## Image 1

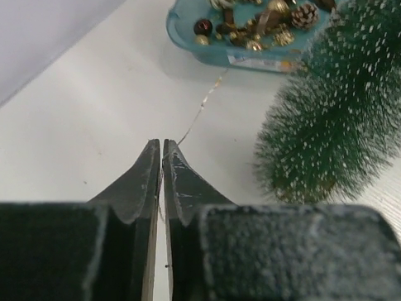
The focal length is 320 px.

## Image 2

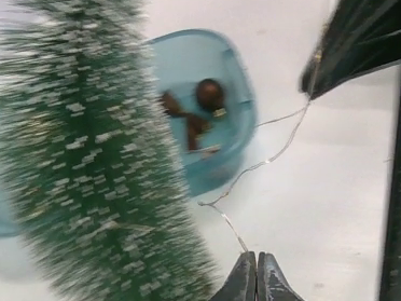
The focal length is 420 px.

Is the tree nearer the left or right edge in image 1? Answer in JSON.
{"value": "right"}
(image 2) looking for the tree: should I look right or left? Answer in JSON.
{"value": "left"}
